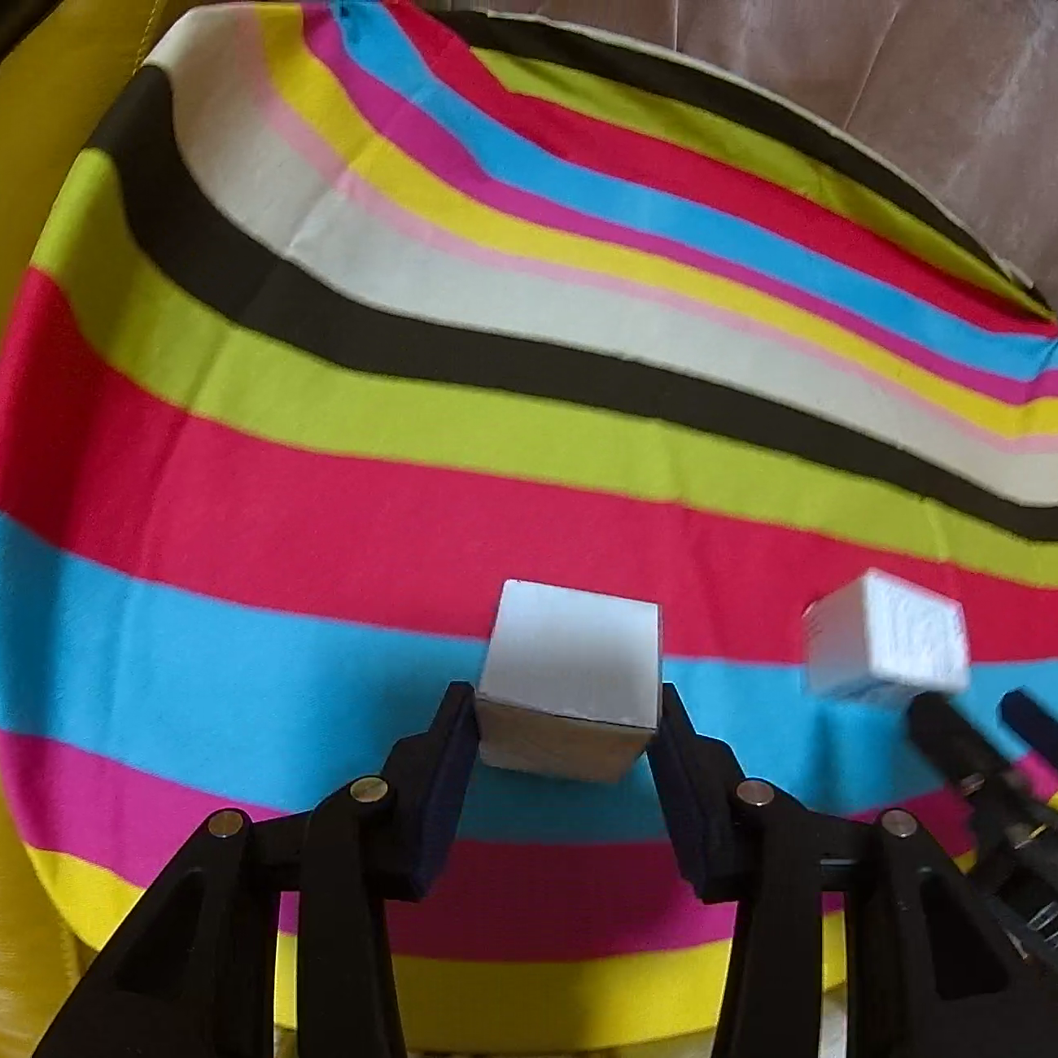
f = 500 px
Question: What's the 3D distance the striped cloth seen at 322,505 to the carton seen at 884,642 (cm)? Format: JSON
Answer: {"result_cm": 20}

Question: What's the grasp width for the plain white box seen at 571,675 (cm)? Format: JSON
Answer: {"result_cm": 4}

